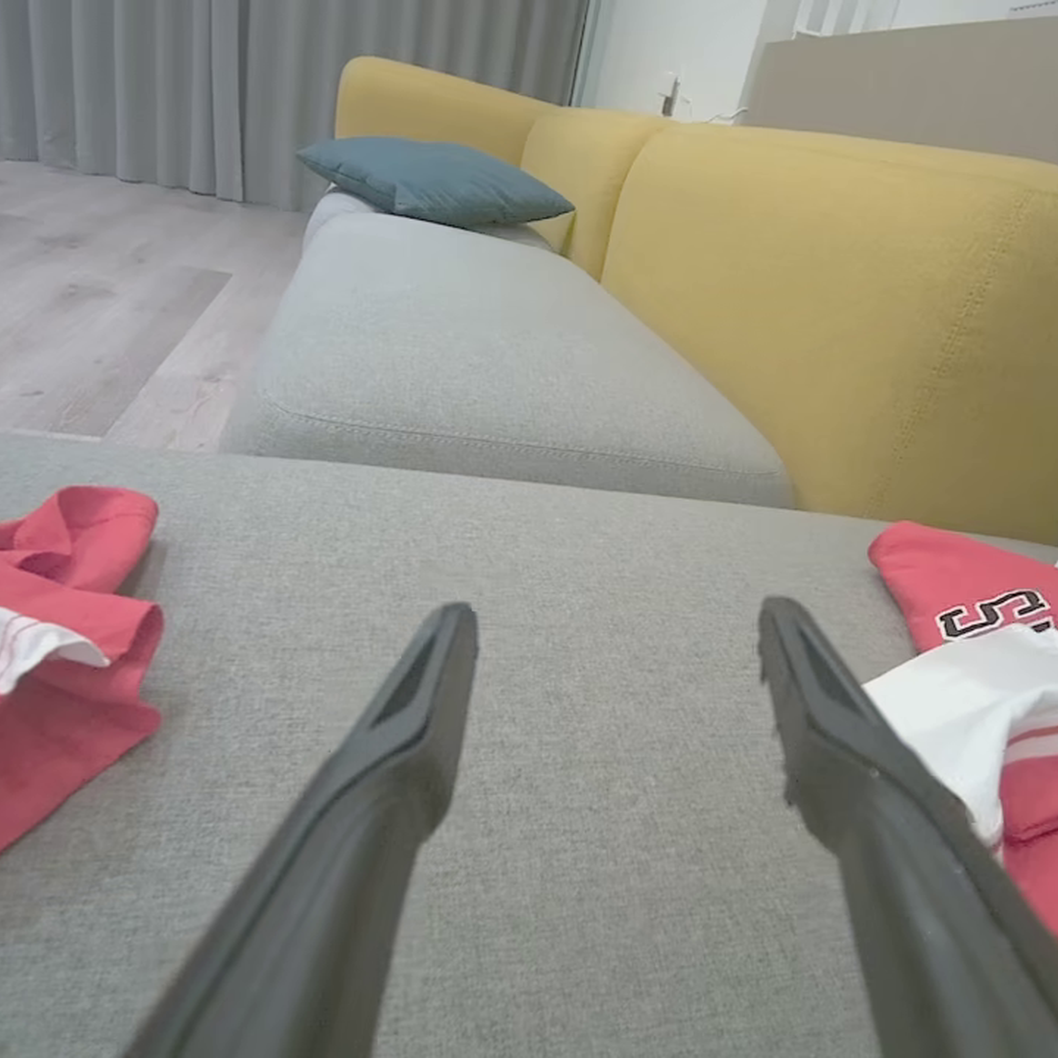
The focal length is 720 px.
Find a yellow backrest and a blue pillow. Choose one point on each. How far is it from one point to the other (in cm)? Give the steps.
Yellow backrest: at (916, 296), depth ≈ 68.2 cm
Blue pillow: at (432, 181), depth ≈ 153.8 cm
Offset across the image ≈ 88.6 cm
Depth offset = 153.8 − 68.2 = 85.6 cm
Straight-line distance = √(offset across the image² + depth offset²) = √(88.6² + 85.6²) = 123.2 cm
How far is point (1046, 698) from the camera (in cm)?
27.1
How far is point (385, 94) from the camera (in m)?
2.43
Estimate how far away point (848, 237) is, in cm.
79.1
